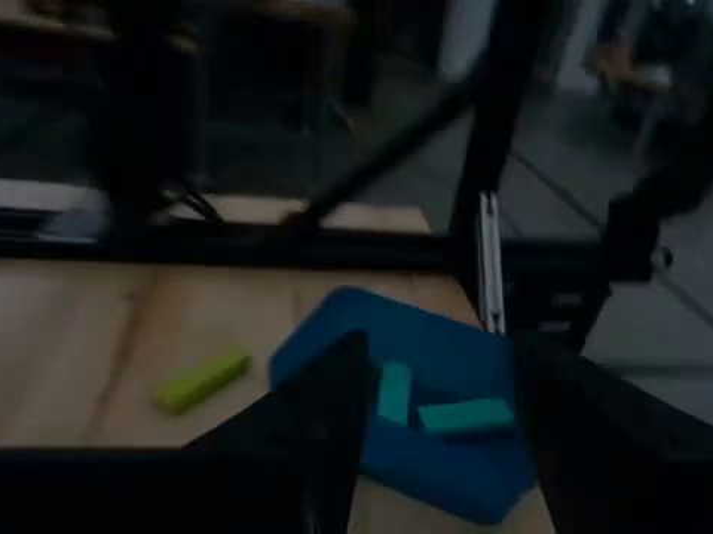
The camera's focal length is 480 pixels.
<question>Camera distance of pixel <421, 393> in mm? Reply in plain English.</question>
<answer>In camera coordinates, pixel <421, 393> has a depth of 383 mm.</answer>
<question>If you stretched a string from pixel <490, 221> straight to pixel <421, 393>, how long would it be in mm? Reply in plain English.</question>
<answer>The estimated distance from pixel <421, 393> to pixel <490, 221> is 224 mm.</answer>
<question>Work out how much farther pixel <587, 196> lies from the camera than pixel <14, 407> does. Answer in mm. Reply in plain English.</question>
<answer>From the viewpoint, pixel <587, 196> is farther than pixel <14, 407> by approximately 3087 mm.</answer>
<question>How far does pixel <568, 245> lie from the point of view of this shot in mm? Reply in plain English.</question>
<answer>Pixel <568, 245> lies at roughly 646 mm from the camera.</answer>
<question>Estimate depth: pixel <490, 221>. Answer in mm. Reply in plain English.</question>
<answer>The distance from the camera to pixel <490, 221> is 518 mm.</answer>
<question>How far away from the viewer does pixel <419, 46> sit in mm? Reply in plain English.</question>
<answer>Pixel <419, 46> is at a depth of 4804 mm.</answer>
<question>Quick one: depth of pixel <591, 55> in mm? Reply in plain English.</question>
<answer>From the lens, pixel <591, 55> is about 4972 mm away.</answer>
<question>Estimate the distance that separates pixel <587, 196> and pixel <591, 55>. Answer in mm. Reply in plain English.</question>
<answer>The estimated distance from pixel <591, 55> to pixel <587, 196> is 2475 mm.</answer>
